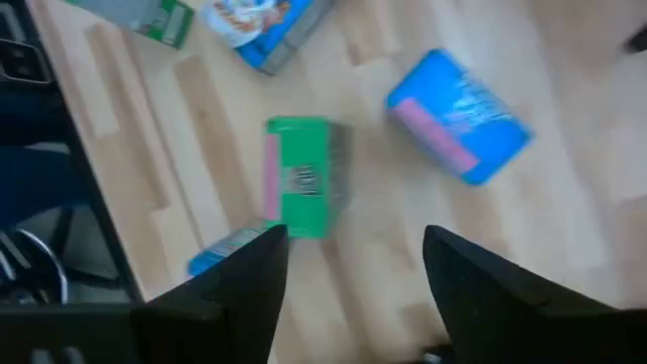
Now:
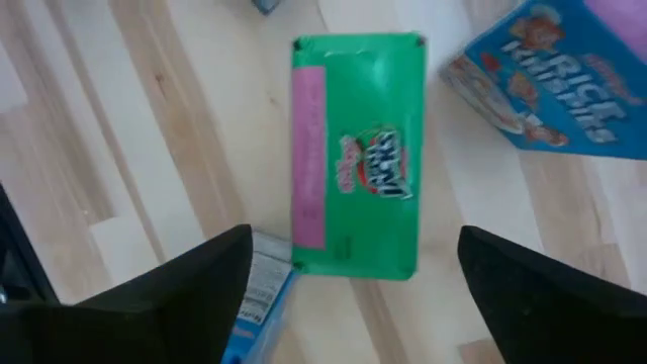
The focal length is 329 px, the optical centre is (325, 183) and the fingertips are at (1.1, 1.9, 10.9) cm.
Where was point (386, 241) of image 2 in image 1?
[309, 216]
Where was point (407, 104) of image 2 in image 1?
[318, 155]
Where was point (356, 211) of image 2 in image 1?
[296, 202]
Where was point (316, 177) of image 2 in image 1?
[276, 186]
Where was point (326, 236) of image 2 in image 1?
[281, 214]
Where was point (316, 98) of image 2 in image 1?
[276, 150]
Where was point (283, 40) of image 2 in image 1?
[280, 94]
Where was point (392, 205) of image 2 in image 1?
[313, 200]
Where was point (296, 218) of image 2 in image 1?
[269, 203]
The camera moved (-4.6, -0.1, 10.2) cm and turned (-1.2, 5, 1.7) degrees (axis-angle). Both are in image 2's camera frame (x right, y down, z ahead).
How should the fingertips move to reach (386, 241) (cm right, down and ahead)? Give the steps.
Match in image 1: (309, 216)
Lens distortion: small
With the camera's turn undone = (309, 216) rotated by (1.2, -5, -1.7) degrees = (281, 210)
Disparity in x = 281 − 386 = -105 px
Pixels from centre = 281 − 325 = -44 px
Depth = (focal length × move right − pixels from centre × move ahead) / disparity = (329 × (-4.6) − (-44) × 10.2) / (-105) = (-1513.4 − (-448.8)) / (-105) = -1064.6 / (-105) = 10.1 cm
Right of the camera = (x − centre x) × depth / focal length = (386 − 325) × 10.1 / 329 = 1.9 cm
Down from the camera = (y − centre y) × depth / focal length = (241 − 183) × 10.1 / 329 = 1.8 cm
Offset = (right, down, depth) − fingertips = (1.9, 1.8, 10.1) − (1.1, 1.9, 10.9) = (0.8, -0.1, -0.8) cm
Would closing now pinch that exact spot? yes
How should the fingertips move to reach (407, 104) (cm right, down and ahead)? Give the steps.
Match in image 1: (318, 155)
Lens distortion: small
With the camera's turn undone = (318, 155) rotated by (1.2, -5, -1.7) degrees = (288, 149)
Disparity in x = 288 − 407 = -119 px
Pixels from centre = 288 − 325 = -37 px
Depth = (focal length × move right − pixels from centre × move ahead) / disparity = (329 × (-4.6) − (-37) × 10.2) / (-119) = (-1513.4 − (-377.4)) / (-119) = -1136 / (-119) = 9.5 cm
Right of the camera = (x − centre x) × depth / focal length = (407 − 325) × 9.5 / 329 = 2.4 cm
Down from the camera = (y − centre y) × depth / focal length = (104 − 183) × 9.5 / 329 = -2.3 cm
Offset = (right, down, depth) − fingertips = (2.4, -2.3, 9.5) − (1.1, 1.9, 10.9) = (1.3, -4.2, -1.4) cm
Would closing now pinch that exact spot? no
